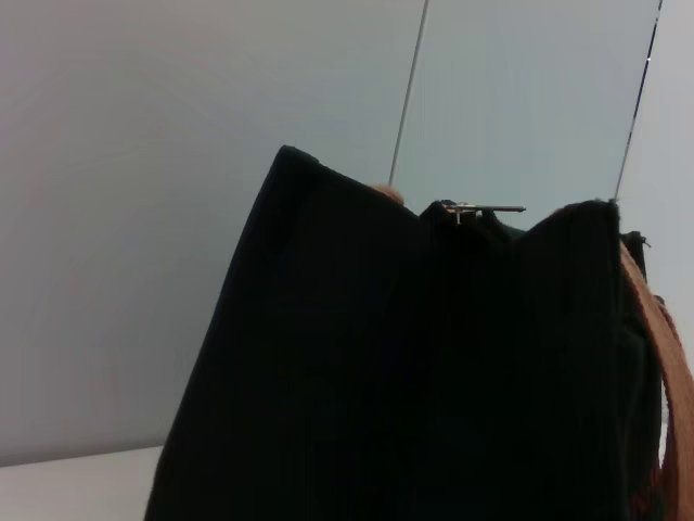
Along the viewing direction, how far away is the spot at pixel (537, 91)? 747 millimeters
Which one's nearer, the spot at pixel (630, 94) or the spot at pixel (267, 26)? the spot at pixel (267, 26)
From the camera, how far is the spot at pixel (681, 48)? 814 millimeters
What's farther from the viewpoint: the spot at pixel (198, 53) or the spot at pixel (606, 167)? the spot at pixel (606, 167)
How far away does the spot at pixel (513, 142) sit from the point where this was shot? 744 millimeters
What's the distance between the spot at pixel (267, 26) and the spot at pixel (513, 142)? 361 millimeters
